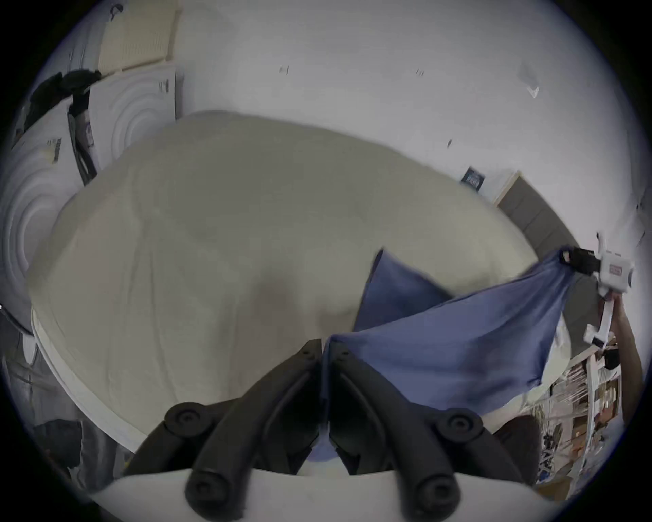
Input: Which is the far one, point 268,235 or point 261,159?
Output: point 261,159
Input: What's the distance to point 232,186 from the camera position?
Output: 33.6 cm
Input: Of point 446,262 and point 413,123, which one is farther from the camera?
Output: point 413,123
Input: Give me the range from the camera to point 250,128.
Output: 58.5 cm
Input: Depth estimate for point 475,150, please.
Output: 81.4 cm
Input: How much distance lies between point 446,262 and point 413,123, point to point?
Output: 86.5 cm
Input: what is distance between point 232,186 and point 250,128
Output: 44.6 cm
